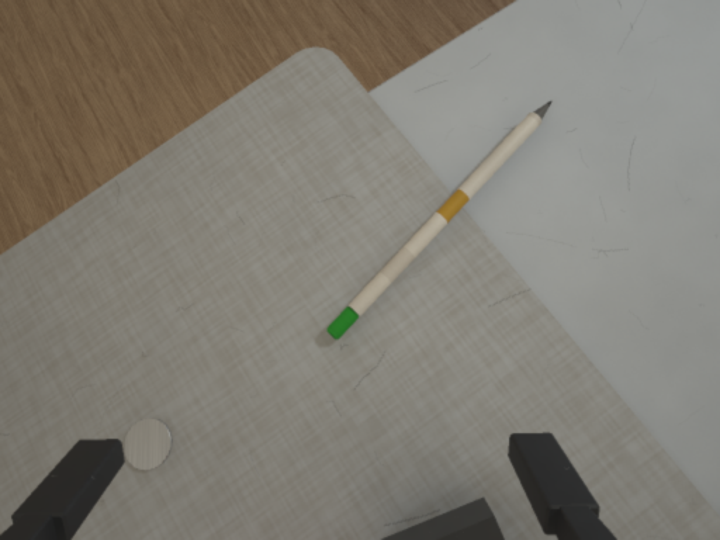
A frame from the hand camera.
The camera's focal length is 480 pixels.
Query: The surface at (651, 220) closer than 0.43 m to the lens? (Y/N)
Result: Y
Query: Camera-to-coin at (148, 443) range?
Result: 0.208 m
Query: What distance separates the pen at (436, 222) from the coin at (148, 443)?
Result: 0.158 m
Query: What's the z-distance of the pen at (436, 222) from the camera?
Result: 0.210 m
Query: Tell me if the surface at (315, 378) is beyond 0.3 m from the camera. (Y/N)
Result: N
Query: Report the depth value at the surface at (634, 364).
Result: 0.196 m
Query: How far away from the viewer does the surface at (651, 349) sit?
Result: 0.197 m
